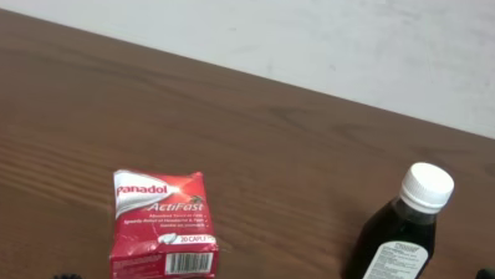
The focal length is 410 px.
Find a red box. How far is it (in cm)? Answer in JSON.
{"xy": [164, 249], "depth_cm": 26.5}
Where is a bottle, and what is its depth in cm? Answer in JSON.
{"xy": [394, 247], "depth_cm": 27.6}
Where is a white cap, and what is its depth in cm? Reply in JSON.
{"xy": [428, 184], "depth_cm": 25.5}
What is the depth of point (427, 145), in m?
0.55
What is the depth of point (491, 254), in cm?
38.5
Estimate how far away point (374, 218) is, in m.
0.29
